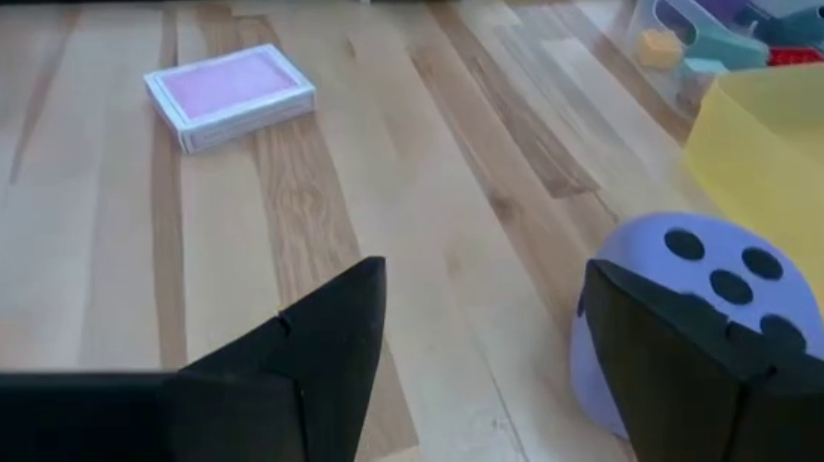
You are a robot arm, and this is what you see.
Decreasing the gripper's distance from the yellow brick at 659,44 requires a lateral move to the right.
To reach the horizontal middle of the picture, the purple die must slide left.
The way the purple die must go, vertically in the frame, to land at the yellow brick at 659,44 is up.
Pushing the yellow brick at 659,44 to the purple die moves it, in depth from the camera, closer
